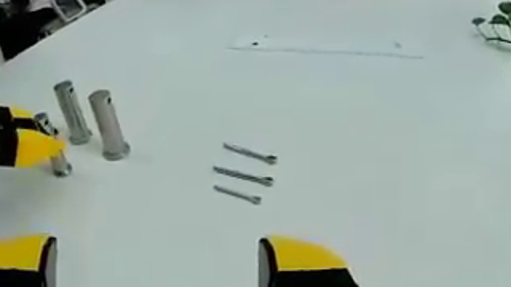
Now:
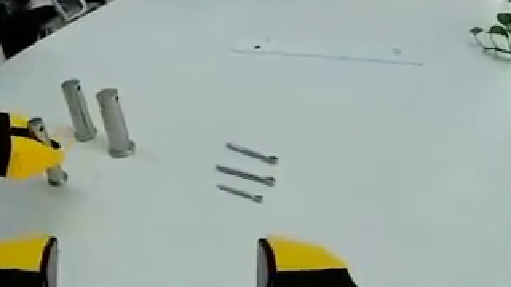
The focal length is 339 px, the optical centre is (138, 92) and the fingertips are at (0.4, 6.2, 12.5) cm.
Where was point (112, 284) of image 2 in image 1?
out of view
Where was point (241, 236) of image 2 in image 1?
[240, 238]
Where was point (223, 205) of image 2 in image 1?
[220, 207]
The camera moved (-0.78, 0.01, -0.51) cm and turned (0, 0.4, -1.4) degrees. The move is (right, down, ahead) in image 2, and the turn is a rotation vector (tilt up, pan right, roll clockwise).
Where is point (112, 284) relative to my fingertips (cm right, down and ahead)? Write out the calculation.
Same point in image 1: out of view, so can't triangulate
Estimated depth: about 19.4 cm
Right of the camera: about -1.7 cm
Down from the camera: about 12.5 cm
Offset = (right, down, depth) - fingertips = (-1.7, 12.5, 19.4) - (0.4, 6.2, 12.5) = (-2.1, 6.3, 6.9) cm
Between the fingers? no
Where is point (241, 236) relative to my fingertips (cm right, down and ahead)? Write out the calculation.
Same point in image 1: (240, 238)
Lens distortion: too large to triangulate
Estimated depth: about 21.0 cm
Right of the camera: about 7.1 cm
Down from the camera: about 10.0 cm
Offset = (right, down, depth) - fingertips = (7.1, 10.0, 21.0) - (0.4, 6.2, 12.5) = (6.7, 3.8, 8.5) cm
Between the fingers? no
